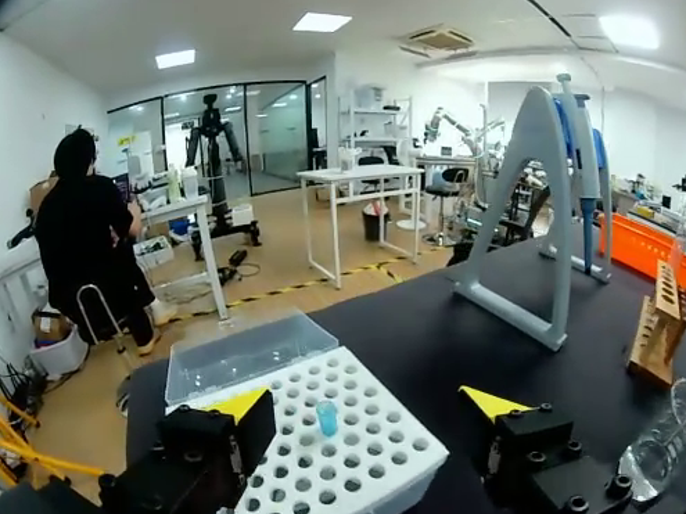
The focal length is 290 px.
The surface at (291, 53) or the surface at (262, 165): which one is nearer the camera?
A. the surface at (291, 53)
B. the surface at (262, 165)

A

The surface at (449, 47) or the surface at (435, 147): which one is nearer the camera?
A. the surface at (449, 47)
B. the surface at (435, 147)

A

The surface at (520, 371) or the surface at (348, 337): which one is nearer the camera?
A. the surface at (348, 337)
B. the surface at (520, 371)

B

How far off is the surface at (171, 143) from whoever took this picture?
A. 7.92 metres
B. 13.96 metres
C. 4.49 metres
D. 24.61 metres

C

